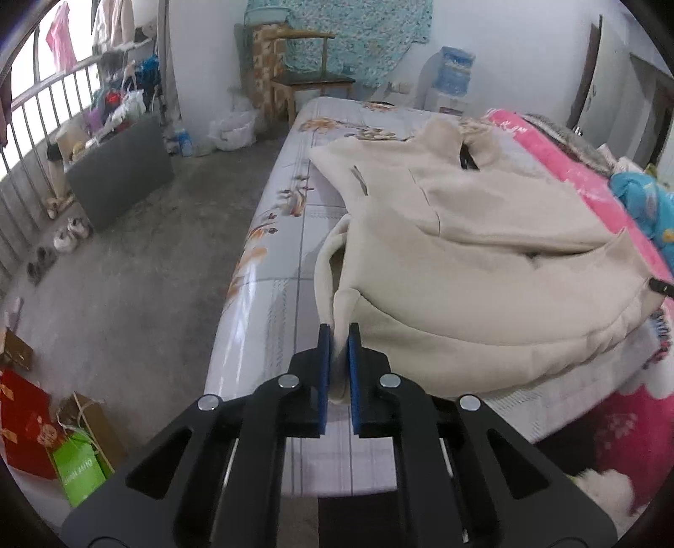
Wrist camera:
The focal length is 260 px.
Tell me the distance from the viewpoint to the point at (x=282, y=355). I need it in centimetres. The camera is 16.9 centimetres from the point at (x=282, y=355).
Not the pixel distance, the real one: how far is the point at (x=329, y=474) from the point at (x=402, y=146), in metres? The distance is about 0.400 metres.
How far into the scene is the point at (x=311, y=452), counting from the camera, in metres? Close to 0.130 metres.
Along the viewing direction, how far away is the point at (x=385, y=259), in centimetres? I'd say 16.7 centimetres.
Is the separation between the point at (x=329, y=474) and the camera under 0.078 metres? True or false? false
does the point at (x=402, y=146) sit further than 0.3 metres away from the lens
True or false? true
